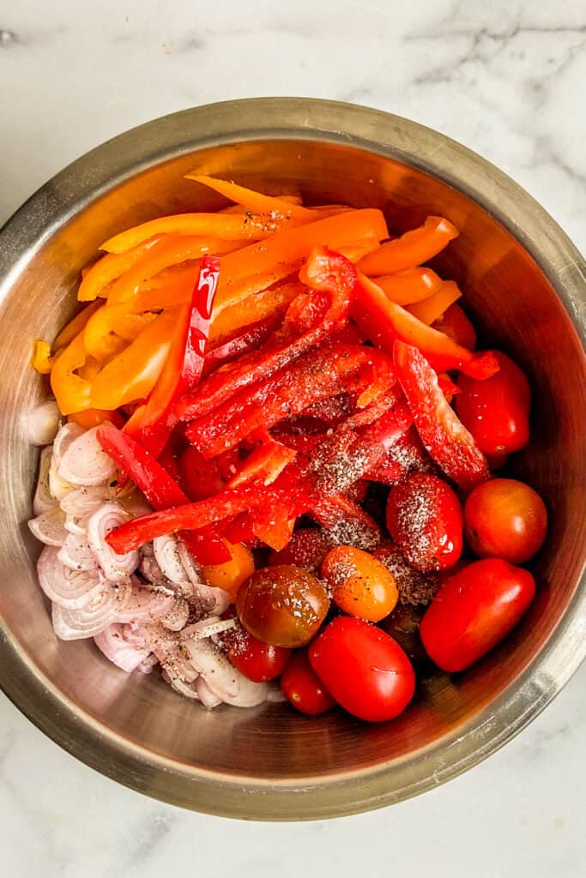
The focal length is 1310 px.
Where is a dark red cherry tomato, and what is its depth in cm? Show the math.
Location: (474, 612)
Endpoints: (430, 657), (520, 568)
Size in the image = √((520 − 430)² + (657 − 568)²) = 127 px
True size ≈ 4.7 cm
Distance from the camera = focal length × true size ÷ size in the image = 1310 × 4.7 ÷ 127 = 48.5 cm
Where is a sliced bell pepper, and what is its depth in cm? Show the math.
Location: (291, 393)
Endpoints: (189, 439), (383, 355)
Size in the image = √((383 − 189)² + (439 − 355)²) = 211 px
True size ≈ 7.9 cm
Distance from the camera = focal length × true size ÷ size in the image = 1310 × 7.9 ÷ 211 = 49.0 cm
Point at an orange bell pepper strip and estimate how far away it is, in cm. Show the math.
Location: (198, 229)
Endpoints: (104, 242), (288, 220)
Size in the image = √((288 − 104)² + (242 − 220)²) = 185 px
True size ≈ 6.9 cm
Distance from the camera = focal length × true size ÷ size in the image = 1310 × 6.9 ÷ 185 = 48.9 cm
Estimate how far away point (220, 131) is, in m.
0.464
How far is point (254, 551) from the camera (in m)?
0.519
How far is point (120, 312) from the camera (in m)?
0.490
